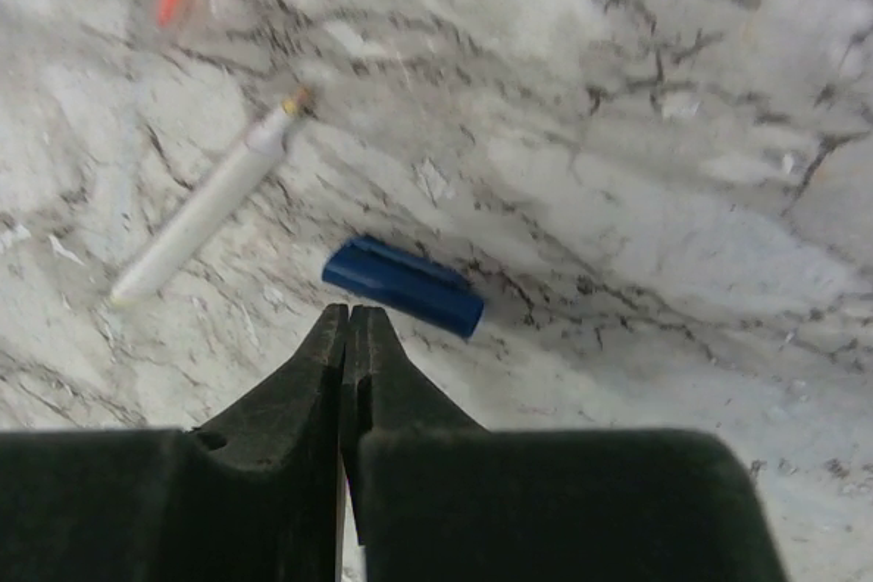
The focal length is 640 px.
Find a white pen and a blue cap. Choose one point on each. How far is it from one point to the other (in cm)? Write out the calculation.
White pen: at (256, 153), depth: about 16.3 cm
Blue cap: at (372, 269), depth: about 16.3 cm
Offset across the image: about 4.2 cm
Depth offset = 16.3 - 16.3 = 0.0 cm
Total distance = sqrt(offset across the image^2 + depth offset^2) = sqrt(4.2^2 + 0.0^2) = 4.2 cm
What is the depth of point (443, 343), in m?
0.171
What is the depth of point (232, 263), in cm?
19.7
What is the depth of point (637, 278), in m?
0.139
